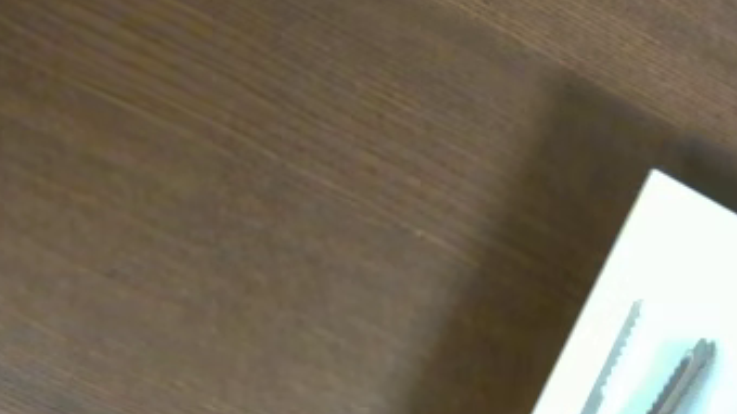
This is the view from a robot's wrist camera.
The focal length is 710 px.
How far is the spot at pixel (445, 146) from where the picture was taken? ~32.9 centimeters.
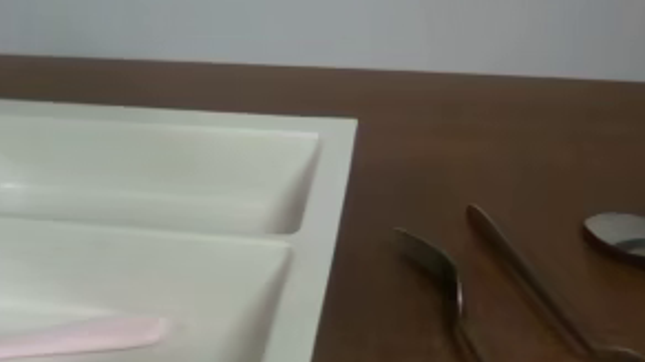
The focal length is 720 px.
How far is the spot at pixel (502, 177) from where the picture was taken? ~47.0 centimeters.
